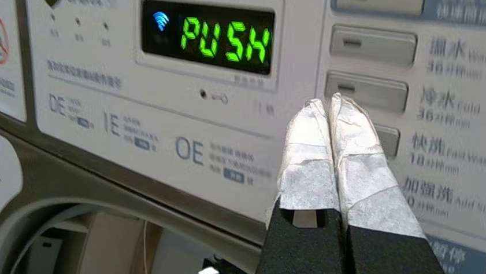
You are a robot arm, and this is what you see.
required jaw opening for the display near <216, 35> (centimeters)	3
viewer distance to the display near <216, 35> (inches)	7
